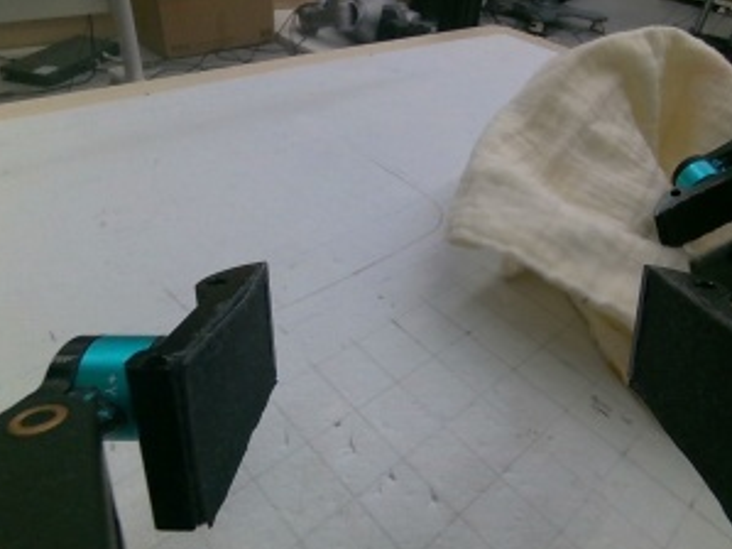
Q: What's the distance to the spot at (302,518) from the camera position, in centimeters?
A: 15.5cm
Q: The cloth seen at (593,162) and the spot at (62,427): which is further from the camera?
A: The cloth seen at (593,162)
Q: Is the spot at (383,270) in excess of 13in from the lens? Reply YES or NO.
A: NO
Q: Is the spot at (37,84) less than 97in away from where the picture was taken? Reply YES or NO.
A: YES
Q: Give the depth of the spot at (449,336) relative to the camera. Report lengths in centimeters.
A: 21.5cm
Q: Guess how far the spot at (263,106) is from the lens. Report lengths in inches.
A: 14.7in
